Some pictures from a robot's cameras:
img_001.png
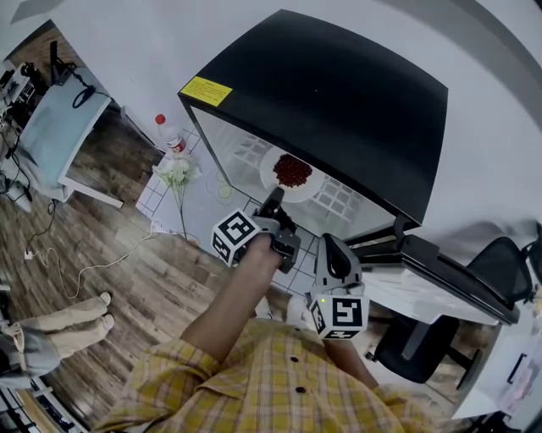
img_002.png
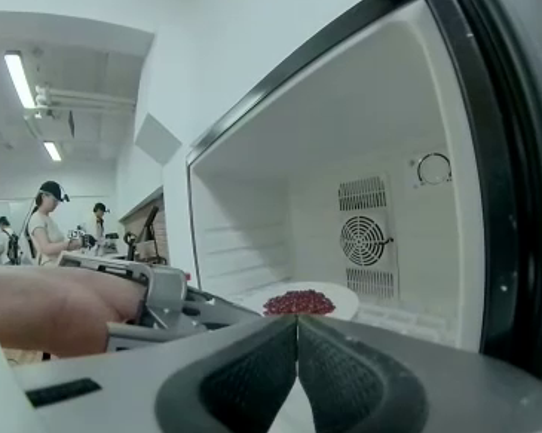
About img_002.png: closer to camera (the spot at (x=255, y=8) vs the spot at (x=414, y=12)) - The spot at (x=414, y=12).
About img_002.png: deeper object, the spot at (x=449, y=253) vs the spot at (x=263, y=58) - The spot at (x=263, y=58).
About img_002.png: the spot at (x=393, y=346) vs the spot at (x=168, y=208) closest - The spot at (x=393, y=346).
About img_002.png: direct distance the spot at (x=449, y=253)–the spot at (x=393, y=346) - 24 centimeters.
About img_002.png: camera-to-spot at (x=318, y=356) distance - 9 centimeters.
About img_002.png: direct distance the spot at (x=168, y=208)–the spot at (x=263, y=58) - 92 centimeters.
